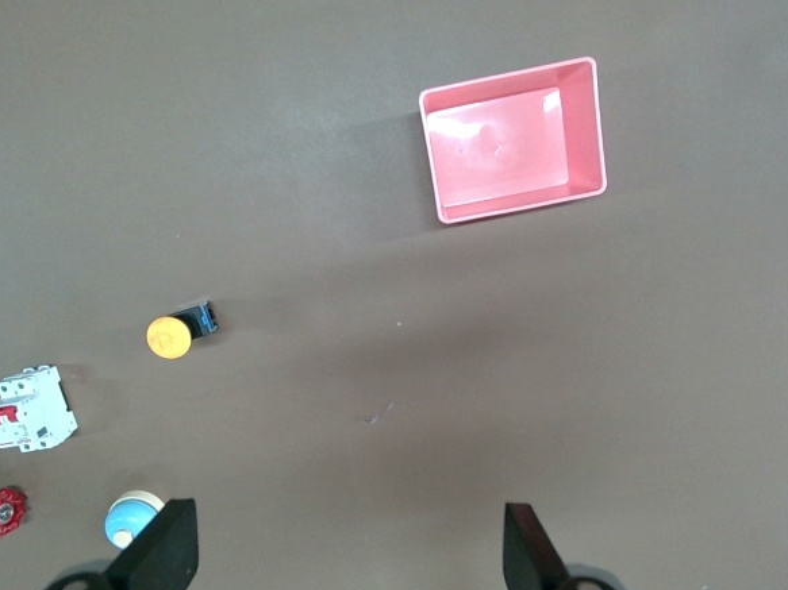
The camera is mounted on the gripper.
Relative to the hand, does the empty salmon-pink box at (511, 139) fall on the left or right? Use a full sentence.
In the photo, the empty salmon-pink box at (511, 139) is found to the right of the gripper.
How far would my fingertips travel in a straight line to get to the yellow button at (168, 336)? Use a full sentence.
The gap from the gripper tips to the yellow button at (168, 336) is around 358 mm.
How far forward along the approach axis does the empty salmon-pink box at (511, 139) sit relative to the gripper's fingertips? Use a full sentence.
The forward distance from the fingertips along the tool axis to the empty salmon-pink box at (511, 139) is 356 mm.
